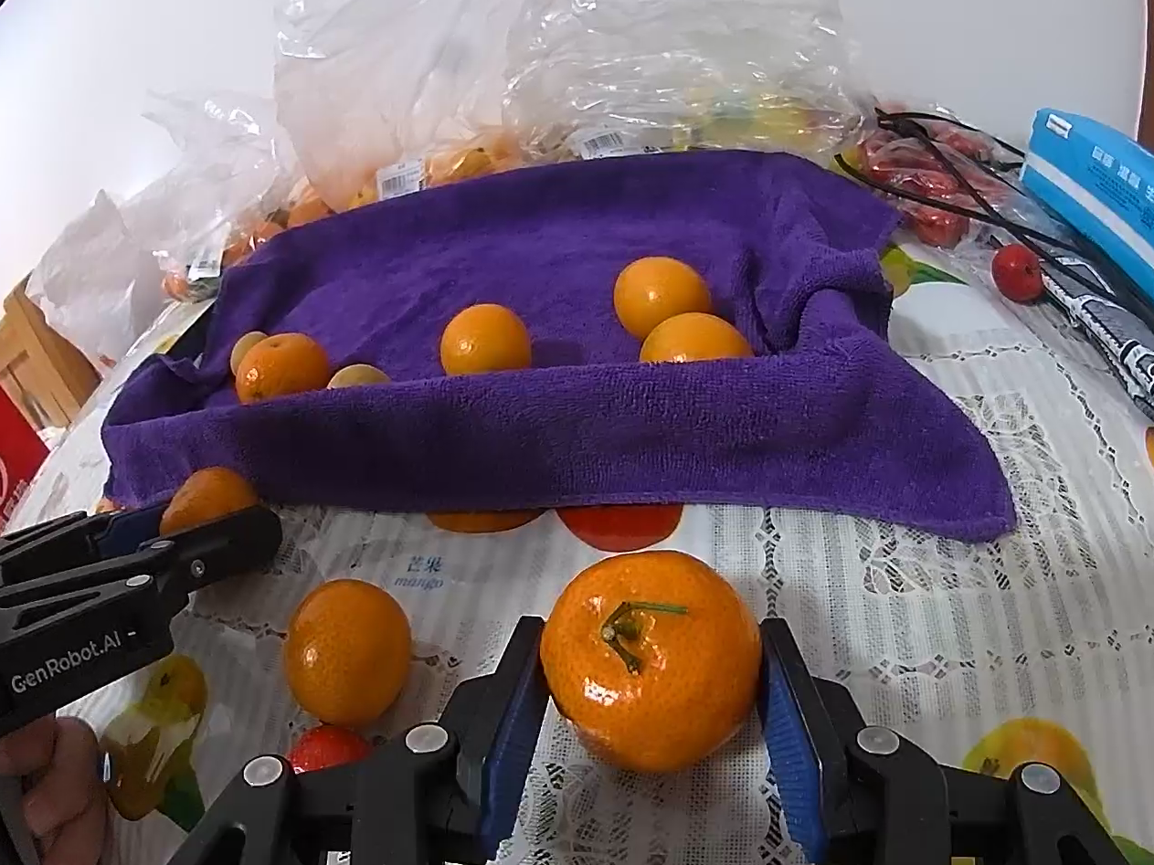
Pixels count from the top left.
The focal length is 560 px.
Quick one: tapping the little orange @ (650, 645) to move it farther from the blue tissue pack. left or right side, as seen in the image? Right.
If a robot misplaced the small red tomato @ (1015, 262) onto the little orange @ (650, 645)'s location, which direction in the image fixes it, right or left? Right.
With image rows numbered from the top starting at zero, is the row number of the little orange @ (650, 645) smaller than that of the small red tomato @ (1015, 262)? No.
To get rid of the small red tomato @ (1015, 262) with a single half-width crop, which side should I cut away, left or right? Right.
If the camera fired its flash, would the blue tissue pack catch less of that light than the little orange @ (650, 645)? Yes.
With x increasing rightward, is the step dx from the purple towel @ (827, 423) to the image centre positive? No.
